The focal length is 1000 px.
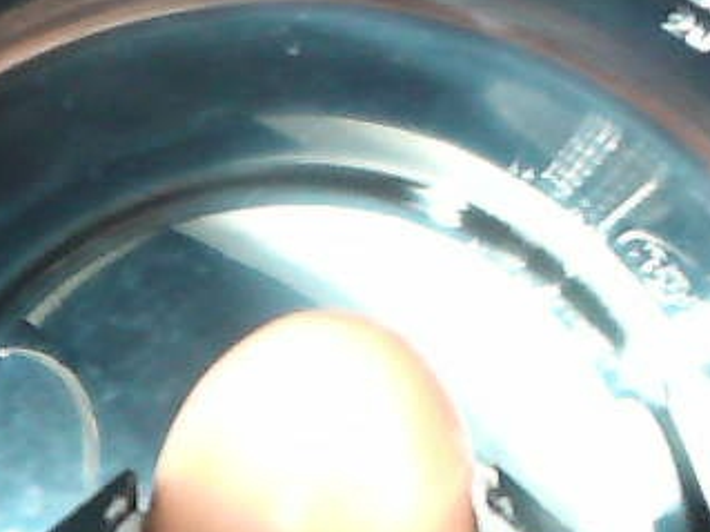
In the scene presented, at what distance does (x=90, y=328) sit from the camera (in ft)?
0.62

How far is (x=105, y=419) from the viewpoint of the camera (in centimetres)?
18.5

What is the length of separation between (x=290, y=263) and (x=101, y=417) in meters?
0.05

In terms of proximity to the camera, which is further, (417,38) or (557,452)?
(557,452)

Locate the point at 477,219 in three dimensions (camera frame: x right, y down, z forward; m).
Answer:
(0.023, -0.009, 0.192)

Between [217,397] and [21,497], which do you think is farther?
[21,497]

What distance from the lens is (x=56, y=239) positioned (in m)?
0.18

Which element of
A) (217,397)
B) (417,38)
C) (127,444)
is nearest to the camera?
(217,397)

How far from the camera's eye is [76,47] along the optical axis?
0.514 ft

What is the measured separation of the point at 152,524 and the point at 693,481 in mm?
105

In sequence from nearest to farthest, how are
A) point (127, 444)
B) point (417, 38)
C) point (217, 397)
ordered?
point (217, 397) → point (417, 38) → point (127, 444)

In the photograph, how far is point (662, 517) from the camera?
18.5 centimetres

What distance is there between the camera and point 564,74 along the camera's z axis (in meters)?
0.16

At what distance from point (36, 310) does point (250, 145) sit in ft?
0.17

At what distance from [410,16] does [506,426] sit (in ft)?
0.25

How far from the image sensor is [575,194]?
0.18 meters

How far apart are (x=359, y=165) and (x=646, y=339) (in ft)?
0.20

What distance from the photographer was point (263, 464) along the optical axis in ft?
0.37

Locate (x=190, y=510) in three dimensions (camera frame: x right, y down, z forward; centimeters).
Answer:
(-1.9, 2.8, 11.5)

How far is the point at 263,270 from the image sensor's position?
0.19 meters

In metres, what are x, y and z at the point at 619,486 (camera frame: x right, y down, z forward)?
(0.048, 0.041, 0.185)

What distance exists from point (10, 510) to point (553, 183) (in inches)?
4.46

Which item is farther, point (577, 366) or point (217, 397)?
point (577, 366)
